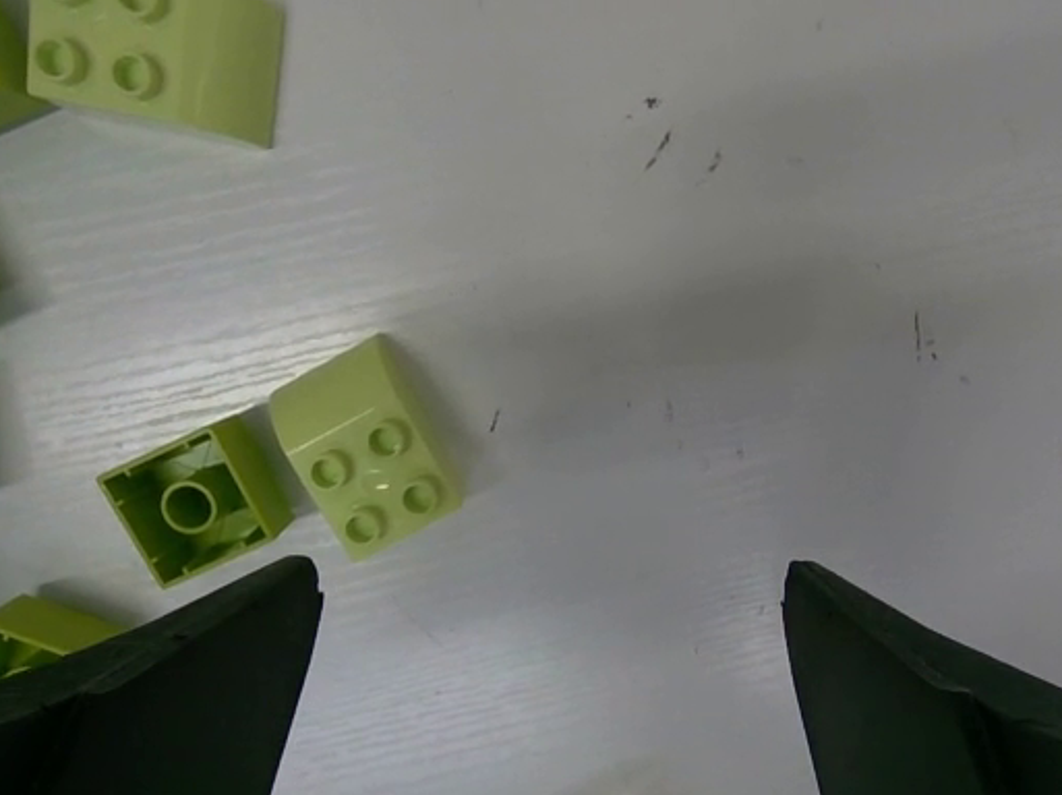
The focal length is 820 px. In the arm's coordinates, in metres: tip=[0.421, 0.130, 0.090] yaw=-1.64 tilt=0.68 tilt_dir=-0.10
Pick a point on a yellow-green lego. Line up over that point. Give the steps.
Yellow-green lego: at (181, 54)
Where the gripper would land: (553, 491)
Gap right in the image ~ -0.081 m
Gap up in the image ~ 0.104 m
Image right, in the arm's axes = (cos(yaw), sin(yaw)) = (cos(-1.64), sin(-1.64)) = (-0.069, -0.998)
Image up, in the arm's axes = (-sin(yaw), cos(yaw)) = (0.998, -0.069)
Move = gap right * image right + gap up * image up = -0.081 * (-0.069, -0.998) + 0.104 * (0.998, -0.069) = (0.109, 0.074) m
Target = tip + move = (0.421, 0.130) + (0.109, 0.074) = (0.530, 0.204) m
Distance to move = sqrt(0.109**2 + 0.074**2) = 0.132 m
Lined up to begin with (within 0.02 m)? 0.132 >= 0.02, so no
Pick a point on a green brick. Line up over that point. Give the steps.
Green brick: at (25, 634)
Where the gripper would land: (553, 491)
Gap right in the image ~ -0.132 m
Gap up in the image ~ -0.031 m
Image right, in the arm's axes = (cos(yaw), sin(yaw)) = (cos(-1.64), sin(-1.64)) = (-0.069, -0.998)
Image up, in the arm's axes = (-sin(yaw), cos(yaw)) = (0.998, -0.069)
Move = gap right * image right + gap up * image up = -0.132 * (-0.069, -0.998) + (-0.031) * (0.998, -0.069) = (-0.022, 0.134) m
Target = tip + move = (0.421, 0.130) + (-0.022, 0.134) = (0.399, 0.264) m
Distance to move = sqrt((-0.022)**2 + 0.134**2) = 0.136 m
Lined up to begin with (within 0.02 m)? 0.136 >= 0.02, so no
